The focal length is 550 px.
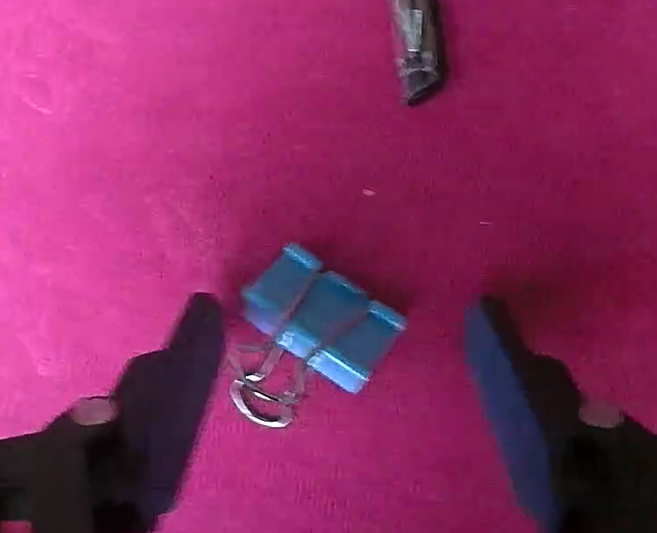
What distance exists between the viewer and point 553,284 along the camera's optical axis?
0.13m

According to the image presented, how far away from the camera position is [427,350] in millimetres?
136

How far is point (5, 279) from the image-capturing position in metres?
0.15

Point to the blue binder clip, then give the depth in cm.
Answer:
(324,326), 12.9 cm

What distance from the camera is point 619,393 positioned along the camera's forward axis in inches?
5.04

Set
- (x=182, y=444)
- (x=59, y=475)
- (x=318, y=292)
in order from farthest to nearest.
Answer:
1. (x=318, y=292)
2. (x=182, y=444)
3. (x=59, y=475)

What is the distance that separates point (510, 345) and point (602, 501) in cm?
4.1

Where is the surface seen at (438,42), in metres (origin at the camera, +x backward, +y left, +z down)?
(-0.141, -0.030, -0.061)

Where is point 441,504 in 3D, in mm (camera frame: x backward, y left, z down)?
(-131, -28, 62)

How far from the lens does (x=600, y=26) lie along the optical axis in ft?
0.46

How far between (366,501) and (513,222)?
3.21 inches

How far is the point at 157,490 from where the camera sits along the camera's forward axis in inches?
3.11

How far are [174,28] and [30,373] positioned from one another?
0.12 m

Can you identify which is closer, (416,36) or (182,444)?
(182,444)

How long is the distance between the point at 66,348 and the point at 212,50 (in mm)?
100

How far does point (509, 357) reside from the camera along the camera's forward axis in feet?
0.32

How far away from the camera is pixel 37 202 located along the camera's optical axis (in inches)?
6.11

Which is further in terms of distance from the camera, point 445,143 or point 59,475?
point 445,143
